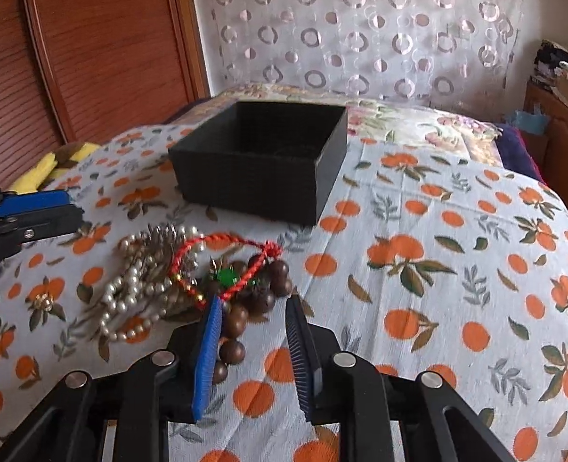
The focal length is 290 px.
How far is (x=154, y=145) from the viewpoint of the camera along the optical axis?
376 millimetres

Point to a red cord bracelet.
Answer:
[241, 259]

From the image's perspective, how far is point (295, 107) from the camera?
28.7 cm

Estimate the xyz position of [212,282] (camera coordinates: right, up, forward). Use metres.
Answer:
(-0.041, -0.030, 0.163)

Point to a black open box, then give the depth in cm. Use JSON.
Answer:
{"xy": [255, 183], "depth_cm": 21.2}

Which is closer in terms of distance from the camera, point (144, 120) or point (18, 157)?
point (18, 157)

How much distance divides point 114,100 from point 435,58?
1.91 meters

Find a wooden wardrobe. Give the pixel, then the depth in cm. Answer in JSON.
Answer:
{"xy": [90, 32], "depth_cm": 65.6}

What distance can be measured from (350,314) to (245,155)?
0.414 ft

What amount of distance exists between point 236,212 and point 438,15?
6.670 ft

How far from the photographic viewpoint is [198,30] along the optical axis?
1.85 metres

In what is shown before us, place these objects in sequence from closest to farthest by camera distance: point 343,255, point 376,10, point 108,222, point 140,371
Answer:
point 140,371
point 343,255
point 108,222
point 376,10

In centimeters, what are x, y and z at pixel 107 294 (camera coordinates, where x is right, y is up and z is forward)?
(-11.5, -4.2, 16.2)

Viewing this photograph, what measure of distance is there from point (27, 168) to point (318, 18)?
1.91m

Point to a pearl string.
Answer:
(128, 292)

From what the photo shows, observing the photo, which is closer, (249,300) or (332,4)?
(249,300)

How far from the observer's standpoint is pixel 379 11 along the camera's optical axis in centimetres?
143.4

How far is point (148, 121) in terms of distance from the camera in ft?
3.50

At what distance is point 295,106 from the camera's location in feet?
0.94

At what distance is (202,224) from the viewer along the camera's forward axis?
23.4 centimetres

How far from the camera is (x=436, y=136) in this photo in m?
0.94
